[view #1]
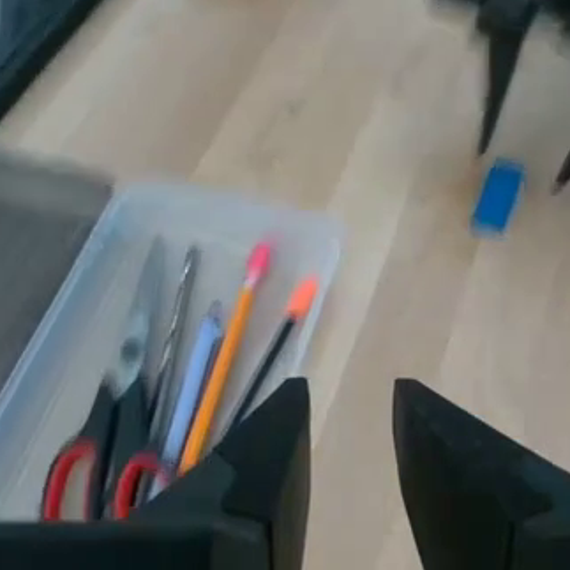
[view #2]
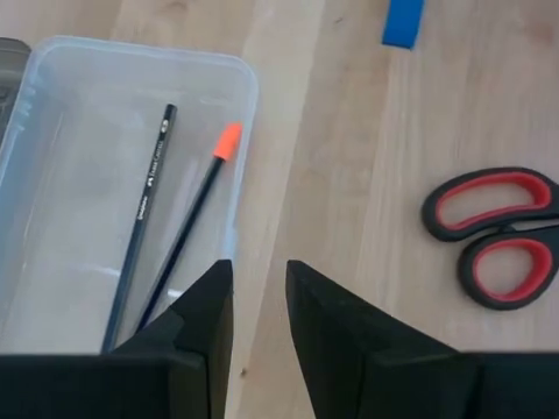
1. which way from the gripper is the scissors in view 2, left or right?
Right.
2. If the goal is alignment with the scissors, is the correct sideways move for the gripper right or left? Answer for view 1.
Left.
